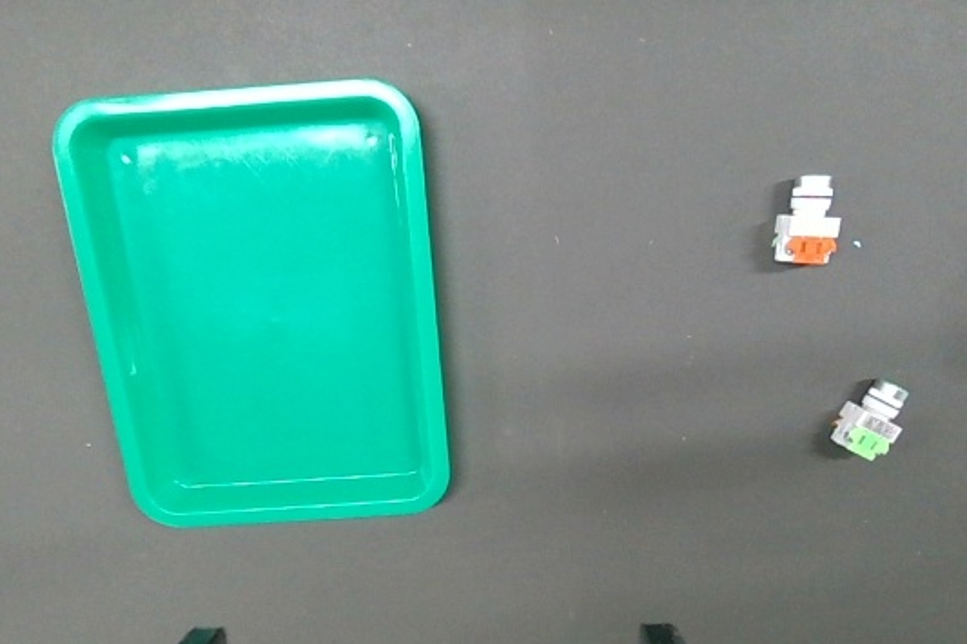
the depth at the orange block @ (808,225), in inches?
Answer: 20in
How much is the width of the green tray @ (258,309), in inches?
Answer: 10in
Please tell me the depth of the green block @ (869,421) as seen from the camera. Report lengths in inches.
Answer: 22in
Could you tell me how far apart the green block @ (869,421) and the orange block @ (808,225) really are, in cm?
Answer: 17cm
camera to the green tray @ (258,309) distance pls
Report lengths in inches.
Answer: 22in
